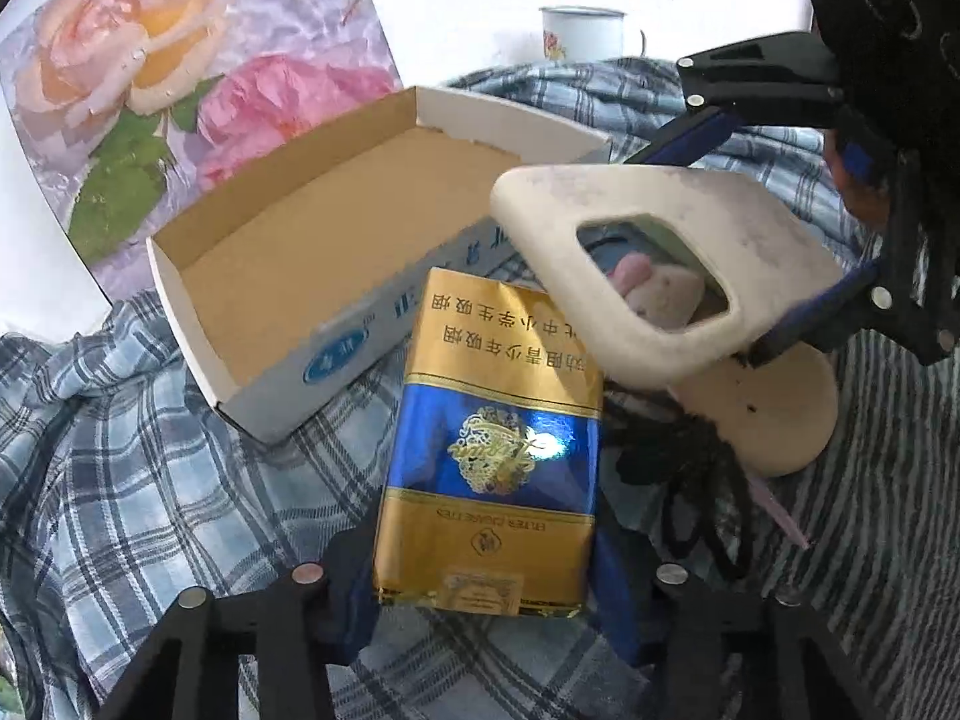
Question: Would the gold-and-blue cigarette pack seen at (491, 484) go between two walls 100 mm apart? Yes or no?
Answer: Yes.

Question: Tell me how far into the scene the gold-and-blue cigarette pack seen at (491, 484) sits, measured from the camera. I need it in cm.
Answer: 9.3 cm.

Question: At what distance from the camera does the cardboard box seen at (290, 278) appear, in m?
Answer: 0.204 m.

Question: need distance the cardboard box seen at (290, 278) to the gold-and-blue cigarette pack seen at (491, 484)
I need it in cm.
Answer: 17.7 cm.

